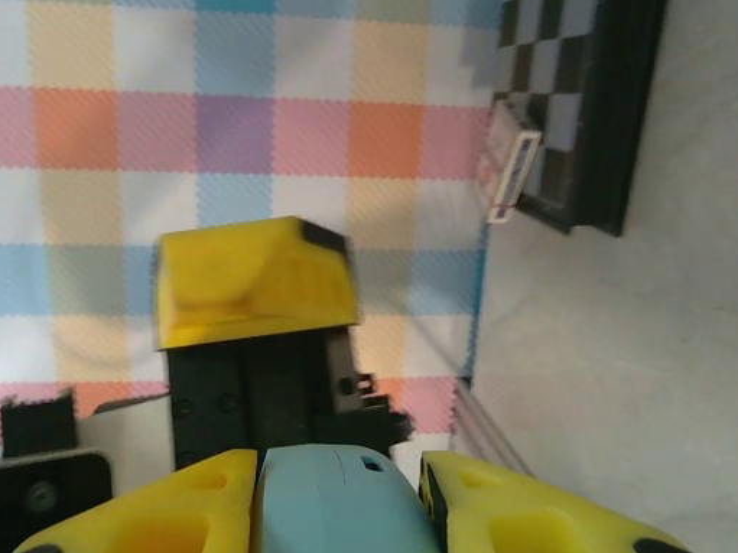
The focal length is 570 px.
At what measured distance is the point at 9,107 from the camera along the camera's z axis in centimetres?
59.1

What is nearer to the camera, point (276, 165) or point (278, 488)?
point (278, 488)

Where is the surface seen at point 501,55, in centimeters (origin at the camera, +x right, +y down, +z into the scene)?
(12.3, -20.6, 53.1)

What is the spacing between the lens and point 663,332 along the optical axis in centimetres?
38.1

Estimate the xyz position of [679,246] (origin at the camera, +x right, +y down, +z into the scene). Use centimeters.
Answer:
(19.5, -1.9, 36.6)

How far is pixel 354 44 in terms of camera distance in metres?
0.639

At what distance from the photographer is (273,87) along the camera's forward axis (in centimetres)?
63.5

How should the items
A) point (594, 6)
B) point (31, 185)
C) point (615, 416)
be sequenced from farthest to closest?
point (31, 185) > point (615, 416) > point (594, 6)

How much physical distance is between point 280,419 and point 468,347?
2.018 feet

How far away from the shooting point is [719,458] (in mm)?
336

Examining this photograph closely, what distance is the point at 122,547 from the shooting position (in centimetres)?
6.7

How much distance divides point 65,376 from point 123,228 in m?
0.203

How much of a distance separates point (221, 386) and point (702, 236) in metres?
0.306

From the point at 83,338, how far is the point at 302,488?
2.250 feet

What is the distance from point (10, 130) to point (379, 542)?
68.8 centimetres

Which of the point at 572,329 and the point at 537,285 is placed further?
the point at 537,285

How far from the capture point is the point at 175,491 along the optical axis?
7.5 cm

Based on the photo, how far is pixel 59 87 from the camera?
595mm

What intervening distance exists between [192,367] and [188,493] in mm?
101

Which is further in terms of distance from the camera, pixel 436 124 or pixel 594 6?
pixel 436 124

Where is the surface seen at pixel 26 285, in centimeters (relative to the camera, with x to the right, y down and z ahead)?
(-40.5, 1.0, 64.4)

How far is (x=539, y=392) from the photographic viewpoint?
1.787 ft

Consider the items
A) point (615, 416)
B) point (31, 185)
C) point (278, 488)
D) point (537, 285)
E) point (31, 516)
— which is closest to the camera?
point (278, 488)
